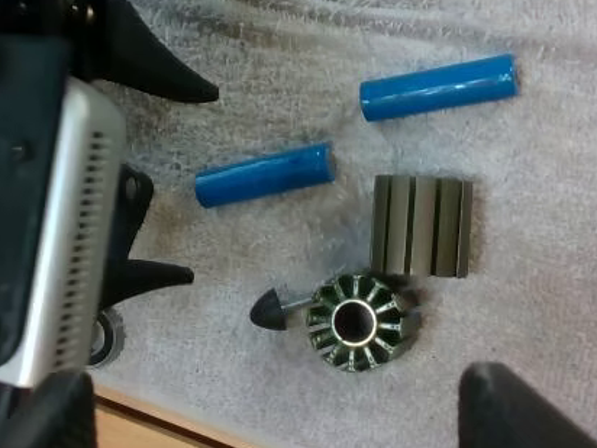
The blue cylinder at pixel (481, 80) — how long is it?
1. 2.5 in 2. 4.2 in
1
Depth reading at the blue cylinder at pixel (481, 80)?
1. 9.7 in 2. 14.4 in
2
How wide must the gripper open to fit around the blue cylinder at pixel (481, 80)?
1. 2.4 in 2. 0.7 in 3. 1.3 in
2
